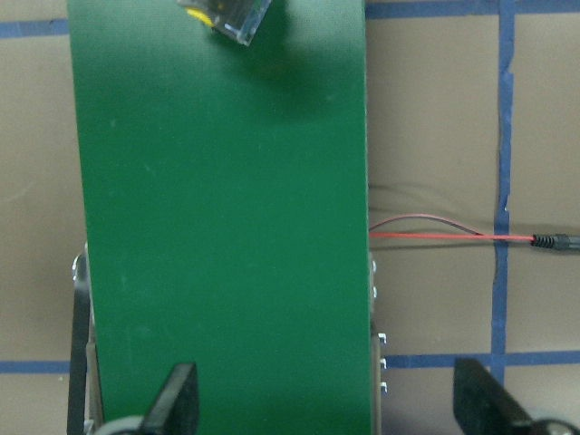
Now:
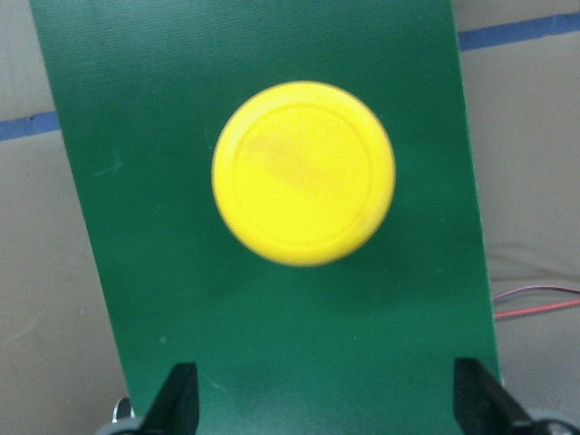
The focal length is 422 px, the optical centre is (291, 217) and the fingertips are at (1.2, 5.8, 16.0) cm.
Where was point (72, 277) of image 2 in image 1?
[60, 156]
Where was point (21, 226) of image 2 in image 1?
[28, 107]
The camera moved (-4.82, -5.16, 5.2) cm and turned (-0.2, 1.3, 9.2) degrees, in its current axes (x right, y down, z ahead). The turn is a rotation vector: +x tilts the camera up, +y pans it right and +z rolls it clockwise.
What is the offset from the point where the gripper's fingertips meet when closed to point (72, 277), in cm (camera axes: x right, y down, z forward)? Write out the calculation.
In image 1: (60, 156)
Lens distortion: small
Without the rotation = (60, 156) rotated by (0.2, -1.3, -9.2) degrees = (40, 193)
Disparity in y = 193 − 277 = -84 px
Pixels from centre = 193 − 217 = -24 px
Depth = (focal length × move down − pixels from centre × move ahead) ÷ disparity = (422 × (-5.16) − (-24) × 5.2) ÷ (-84) = (-2177.52 − (-124.8)) ÷ (-84) = -2052.72 ÷ (-84) = 24.4 cm
Right of the camera = (x − centre x) × depth ÷ focal length = (72 − 291) × 24.4 ÷ 422 = -12.7 cm
Down from the camera = (y − centre y) × depth ÷ focal length = (277 − 217) × 24.4 ÷ 422 = 3.5 cm
From the fingertips = (right, down, depth) − fingertips = (-12.7, 3.5, 24.4) − (1.2, 5.8, 16.0) = (-13.9, -2.3, 8.4) cm
Is that point where the fingertips would close? no
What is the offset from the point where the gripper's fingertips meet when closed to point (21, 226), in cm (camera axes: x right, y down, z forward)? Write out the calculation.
In image 1: (28, 107)
Lens distortion: small
Without the rotation = (28, 107) rotated by (0.2, -1.3, -9.2) degrees = (0, 149)
Disparity in y = 149 − 226 = -77 px
Pixels from centre = 149 − 217 = -68 px
Depth = (focal length × move down − pixels from centre × move ahead) ÷ disparity = (422 × (-5.16) − (-68) × 5.2) ÷ (-77) = (-2177.52 − (-353.6)) ÷ (-77) = -1823.92 ÷ (-77) = 23.7 cm
Right of the camera = (x − centre x) × depth ÷ focal length = (21 − 291) × 23.7 ÷ 422 = -15.2 cm
Down from the camera = (y − centre y) × depth ÷ focal length = (226 − 217) × 23.7 ÷ 422 = 0.5 cm
From the fingertips = (right, down, depth) − fingertips = (-15.2, 0.5, 23.7) − (1.2, 5.8, 16.0) = (-16.4, -5.3, 7.7) cm
Is that point where the fingertips would close? no
